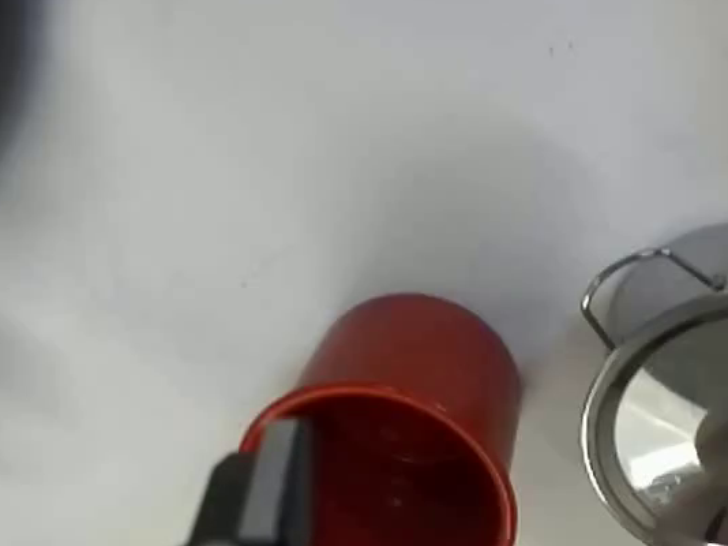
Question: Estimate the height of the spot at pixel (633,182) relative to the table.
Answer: approximately 0 millimetres

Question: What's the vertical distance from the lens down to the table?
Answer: approximately 329 millimetres

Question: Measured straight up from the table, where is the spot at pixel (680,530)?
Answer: approximately 72 millimetres

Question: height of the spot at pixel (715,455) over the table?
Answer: approximately 68 millimetres

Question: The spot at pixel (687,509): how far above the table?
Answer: approximately 71 millimetres

